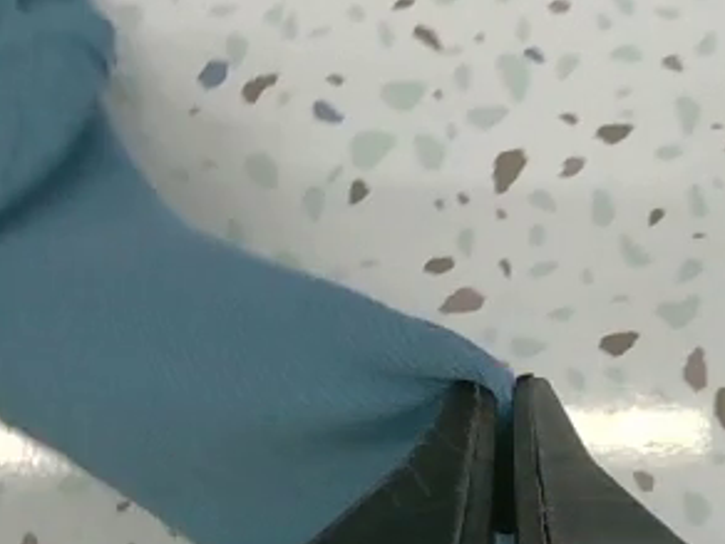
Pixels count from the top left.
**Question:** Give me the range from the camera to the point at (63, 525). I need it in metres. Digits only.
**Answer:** 0.433

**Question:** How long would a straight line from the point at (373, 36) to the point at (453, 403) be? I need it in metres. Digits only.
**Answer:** 0.389

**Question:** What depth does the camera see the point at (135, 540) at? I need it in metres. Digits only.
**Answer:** 0.432

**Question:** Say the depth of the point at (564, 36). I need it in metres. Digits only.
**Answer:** 0.495

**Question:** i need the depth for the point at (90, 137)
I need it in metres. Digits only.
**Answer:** 0.439

